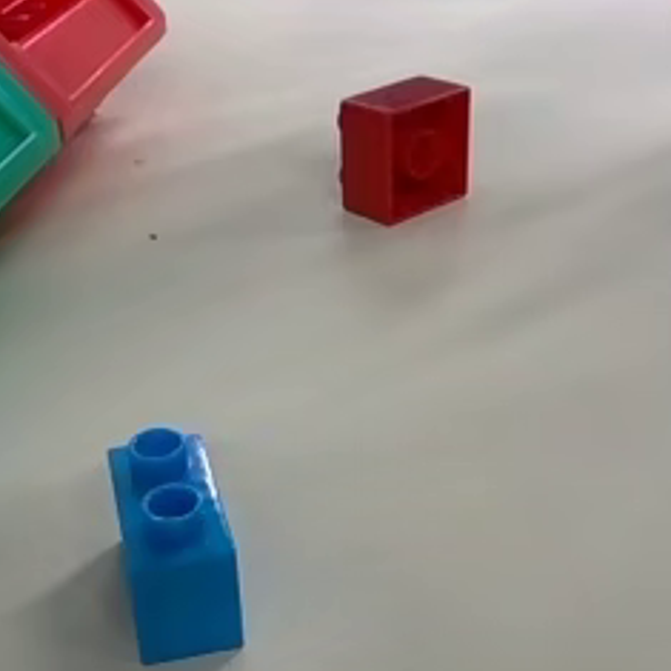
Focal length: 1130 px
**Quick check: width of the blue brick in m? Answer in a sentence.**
The real-world width of the blue brick is close to 0.016 metres.

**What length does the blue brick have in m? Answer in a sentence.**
The overall length of the blue brick works out to 0.038 metres.

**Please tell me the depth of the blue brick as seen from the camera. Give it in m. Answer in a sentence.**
By my estimate, the blue brick is 0.167 metres from the camera.

